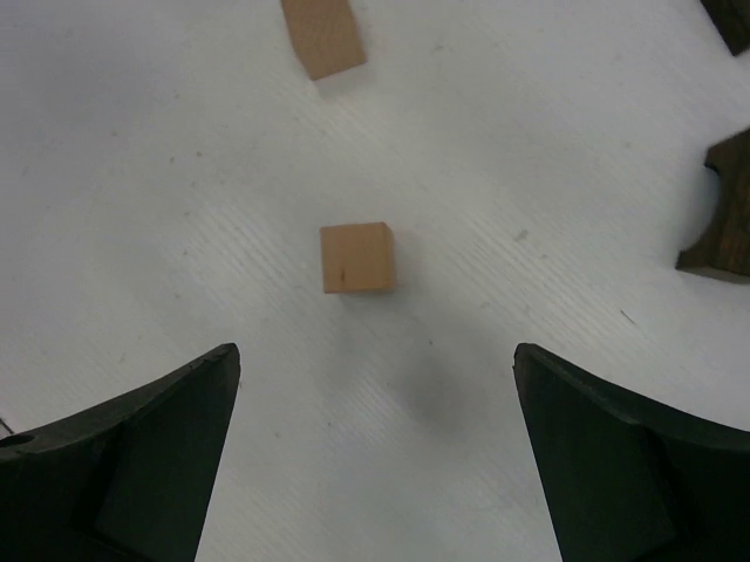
fingertip plane to the larger dark brown block at (720, 256)	45 mm
required lateral move for the larger dark brown block at (720, 256)	right
lateral correction for the tan cube at (358, 251)	left
fingers to the tan cube at (358, 251) forward along the tool axis	59 mm
